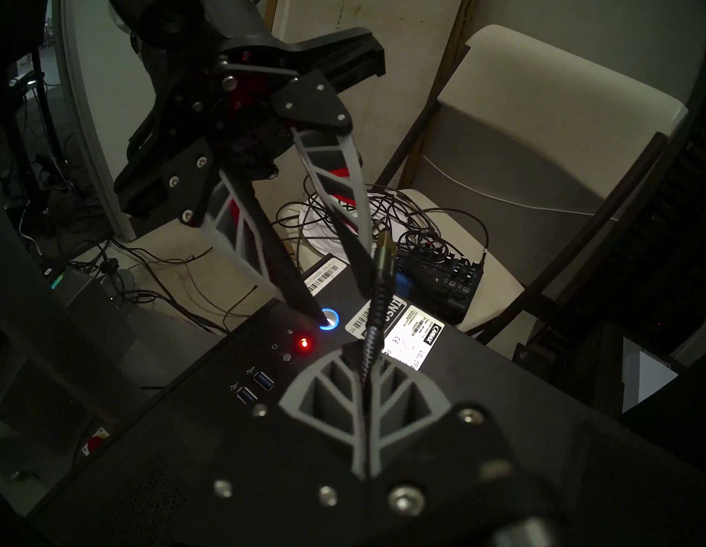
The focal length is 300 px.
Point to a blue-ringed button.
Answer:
(331, 317)

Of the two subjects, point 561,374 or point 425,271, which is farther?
point 561,374

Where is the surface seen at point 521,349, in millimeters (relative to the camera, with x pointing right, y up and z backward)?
(581, -264, -986)

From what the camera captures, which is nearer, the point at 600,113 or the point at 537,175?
the point at 600,113

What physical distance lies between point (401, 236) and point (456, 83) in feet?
1.270

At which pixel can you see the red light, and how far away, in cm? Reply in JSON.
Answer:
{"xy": [304, 343], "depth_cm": 20.5}

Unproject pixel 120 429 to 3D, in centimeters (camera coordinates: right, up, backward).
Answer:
(-13.4, -9.0, -15.1)

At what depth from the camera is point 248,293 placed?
1070 millimetres

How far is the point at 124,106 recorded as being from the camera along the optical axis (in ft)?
2.892

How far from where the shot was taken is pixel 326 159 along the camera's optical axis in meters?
0.126

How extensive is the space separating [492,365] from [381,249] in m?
0.141

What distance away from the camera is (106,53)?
72.1cm

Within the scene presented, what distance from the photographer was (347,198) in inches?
4.91

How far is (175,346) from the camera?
2.753 feet

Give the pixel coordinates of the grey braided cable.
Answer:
(373, 320)

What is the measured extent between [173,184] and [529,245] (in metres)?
1.046

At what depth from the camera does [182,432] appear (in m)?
0.157

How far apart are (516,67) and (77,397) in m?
1.057

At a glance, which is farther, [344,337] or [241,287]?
[241,287]

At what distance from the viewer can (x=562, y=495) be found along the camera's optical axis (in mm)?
147
